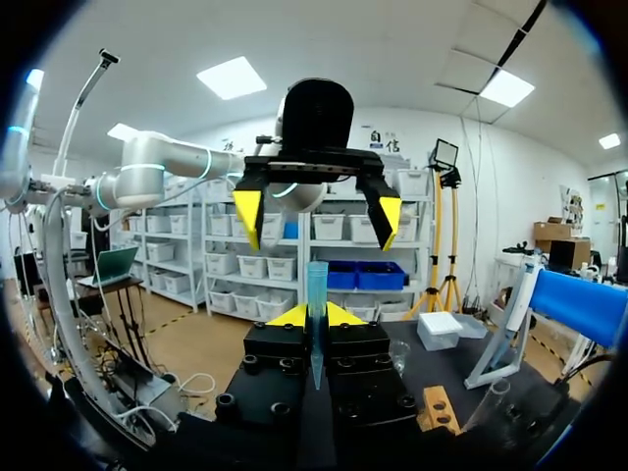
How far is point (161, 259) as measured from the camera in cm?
237.1

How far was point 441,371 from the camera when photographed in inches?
13.22

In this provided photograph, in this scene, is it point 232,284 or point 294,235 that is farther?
point 232,284

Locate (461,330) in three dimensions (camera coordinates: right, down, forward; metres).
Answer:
(0.388, 0.270, 0.413)

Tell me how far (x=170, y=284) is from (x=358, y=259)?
2.559 meters

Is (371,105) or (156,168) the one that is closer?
(156,168)

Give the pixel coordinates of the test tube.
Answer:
(316, 289)

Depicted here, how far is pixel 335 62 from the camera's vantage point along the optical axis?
1.506 meters

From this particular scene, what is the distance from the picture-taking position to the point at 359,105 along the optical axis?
2.258 meters

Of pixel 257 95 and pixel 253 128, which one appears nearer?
pixel 257 95

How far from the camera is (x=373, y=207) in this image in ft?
0.506

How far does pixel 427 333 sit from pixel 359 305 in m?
1.641

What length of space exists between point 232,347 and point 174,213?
224.8 centimetres

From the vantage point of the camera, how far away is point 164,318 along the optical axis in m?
1.760

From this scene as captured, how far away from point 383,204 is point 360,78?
7.495ft

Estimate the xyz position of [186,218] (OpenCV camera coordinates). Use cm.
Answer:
(-159.4, -14.7, 215.0)

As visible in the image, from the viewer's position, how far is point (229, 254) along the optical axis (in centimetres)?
210.0

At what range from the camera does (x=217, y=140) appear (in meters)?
2.649
